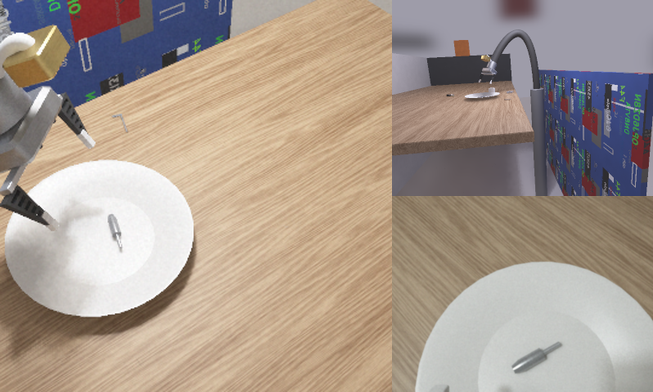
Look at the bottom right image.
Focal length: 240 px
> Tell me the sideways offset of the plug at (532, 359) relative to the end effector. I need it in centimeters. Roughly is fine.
Maybe 1 centimeter to the left.
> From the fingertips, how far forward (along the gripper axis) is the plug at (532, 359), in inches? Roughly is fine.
About 3 inches along the axis.
